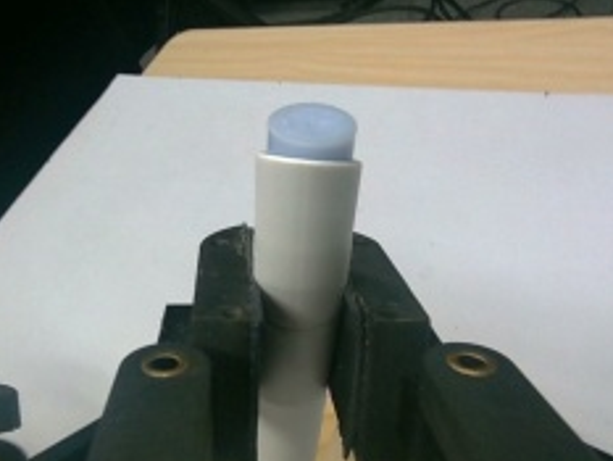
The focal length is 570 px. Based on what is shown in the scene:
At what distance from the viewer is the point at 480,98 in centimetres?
38.4

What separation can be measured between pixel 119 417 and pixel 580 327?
26.0 centimetres

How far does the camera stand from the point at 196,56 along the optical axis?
57.2 cm

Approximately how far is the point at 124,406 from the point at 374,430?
0.119ft

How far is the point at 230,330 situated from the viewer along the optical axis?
0.247ft

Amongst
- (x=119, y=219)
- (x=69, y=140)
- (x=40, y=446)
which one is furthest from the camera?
(x=69, y=140)

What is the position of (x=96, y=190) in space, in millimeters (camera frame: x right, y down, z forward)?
(-177, -33, 461)

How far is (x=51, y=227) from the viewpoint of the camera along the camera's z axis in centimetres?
45.1

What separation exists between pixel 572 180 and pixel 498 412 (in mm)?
290

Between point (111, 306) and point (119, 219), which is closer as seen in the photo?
point (111, 306)

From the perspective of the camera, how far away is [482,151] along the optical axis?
0.356 m

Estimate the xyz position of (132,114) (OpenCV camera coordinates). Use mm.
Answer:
(-161, -107, 512)

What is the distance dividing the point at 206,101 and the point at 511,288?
298mm

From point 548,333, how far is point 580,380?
2.5cm

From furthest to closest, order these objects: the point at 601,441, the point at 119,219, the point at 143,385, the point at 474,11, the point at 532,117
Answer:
the point at 474,11, the point at 119,219, the point at 532,117, the point at 601,441, the point at 143,385

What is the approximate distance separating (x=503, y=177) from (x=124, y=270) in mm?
253

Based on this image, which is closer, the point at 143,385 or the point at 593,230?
the point at 143,385

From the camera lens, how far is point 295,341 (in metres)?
0.092

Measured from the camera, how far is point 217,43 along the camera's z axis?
22.53 inches

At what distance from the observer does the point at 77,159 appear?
499mm

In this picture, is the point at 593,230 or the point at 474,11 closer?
the point at 593,230

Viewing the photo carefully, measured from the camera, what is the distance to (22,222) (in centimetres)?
46.9

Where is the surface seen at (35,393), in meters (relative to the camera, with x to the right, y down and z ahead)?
(-0.177, 0.107, 0.352)
